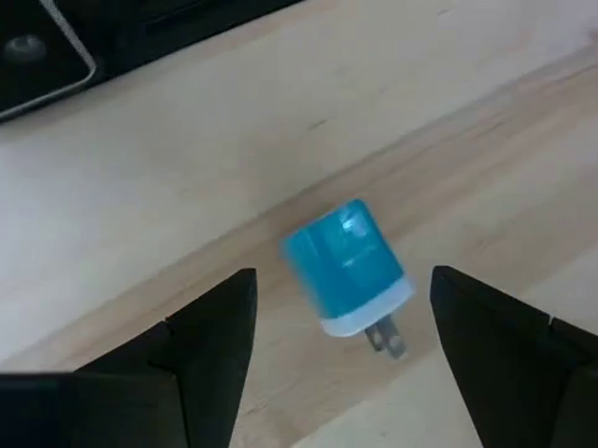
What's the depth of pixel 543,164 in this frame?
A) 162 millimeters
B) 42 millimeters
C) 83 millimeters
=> A)
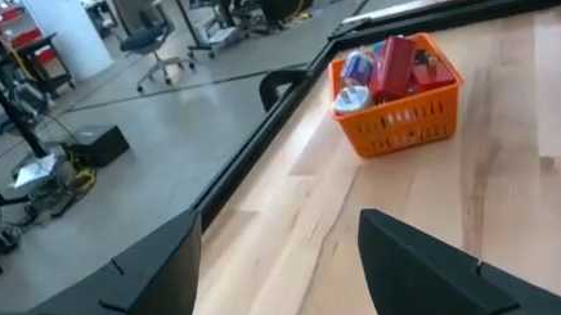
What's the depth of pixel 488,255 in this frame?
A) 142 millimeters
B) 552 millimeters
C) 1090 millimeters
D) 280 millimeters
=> D)
